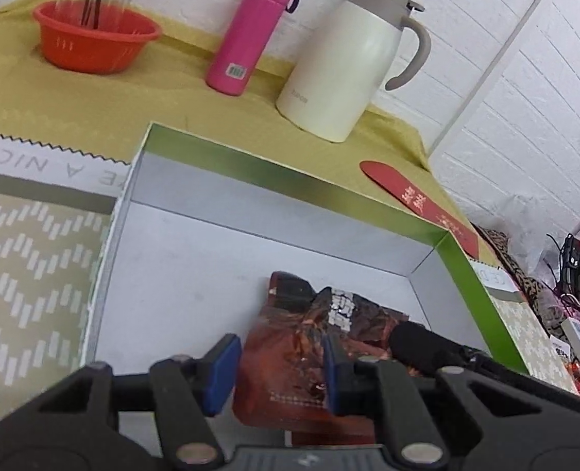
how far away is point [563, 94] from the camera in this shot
738 millimetres
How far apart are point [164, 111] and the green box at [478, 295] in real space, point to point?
376 millimetres
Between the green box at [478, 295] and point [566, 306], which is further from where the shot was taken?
Point [566, 306]
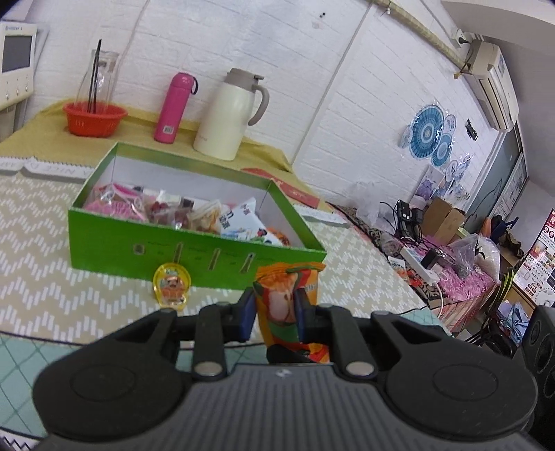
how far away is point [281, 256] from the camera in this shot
277 millimetres
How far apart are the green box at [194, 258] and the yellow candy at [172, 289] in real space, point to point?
38 millimetres
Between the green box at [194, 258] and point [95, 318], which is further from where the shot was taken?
The green box at [194, 258]
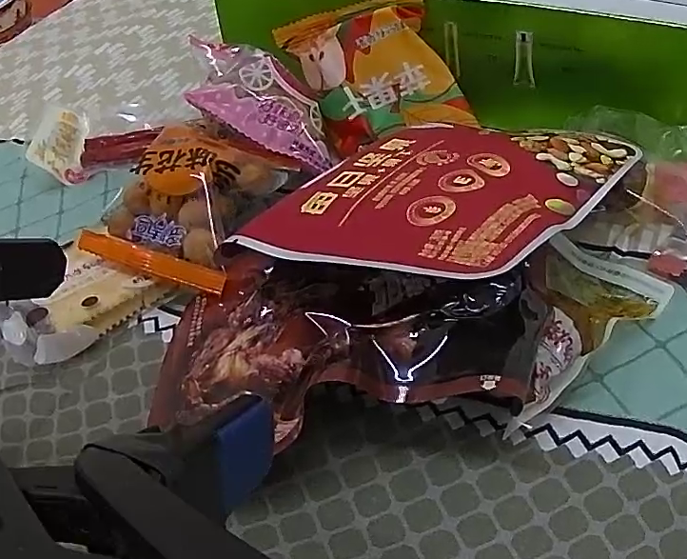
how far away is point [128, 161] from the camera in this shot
375 millimetres
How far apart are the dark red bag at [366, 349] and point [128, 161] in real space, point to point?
232 millimetres
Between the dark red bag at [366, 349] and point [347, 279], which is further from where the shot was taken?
Point [347, 279]
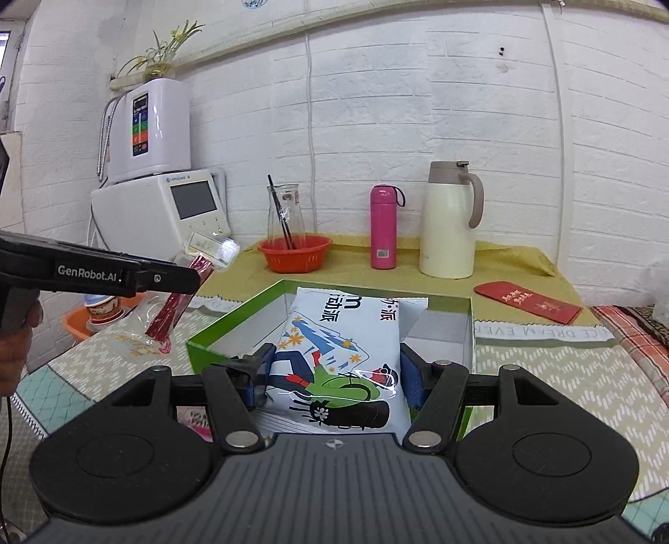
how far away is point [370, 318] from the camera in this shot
143 millimetres
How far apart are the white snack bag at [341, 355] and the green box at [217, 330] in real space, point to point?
259 millimetres
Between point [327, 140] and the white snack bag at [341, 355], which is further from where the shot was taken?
Point [327, 140]
